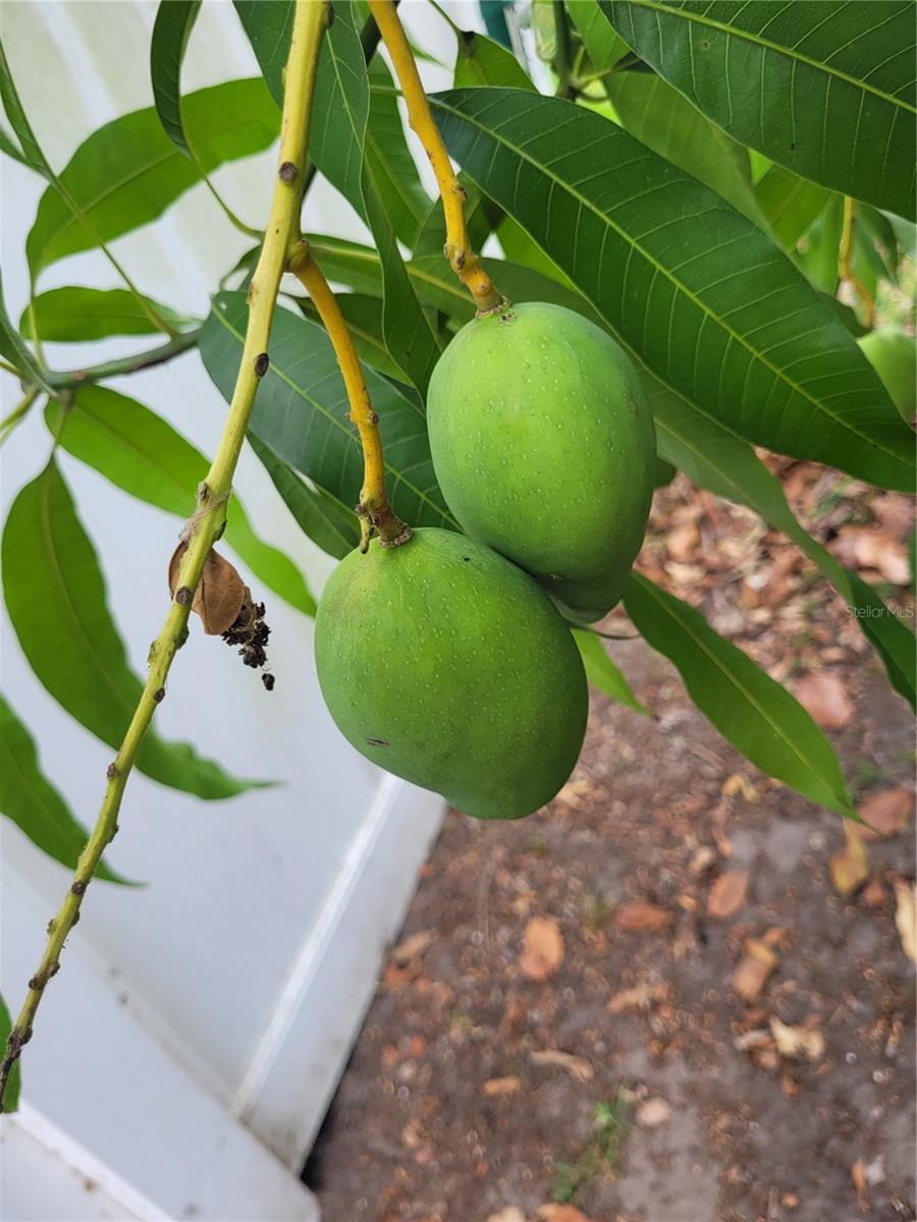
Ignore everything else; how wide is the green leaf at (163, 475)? 1.4 inches
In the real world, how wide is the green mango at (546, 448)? 2.7 inches
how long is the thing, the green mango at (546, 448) 4.0 inches
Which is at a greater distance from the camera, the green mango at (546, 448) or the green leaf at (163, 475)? The green leaf
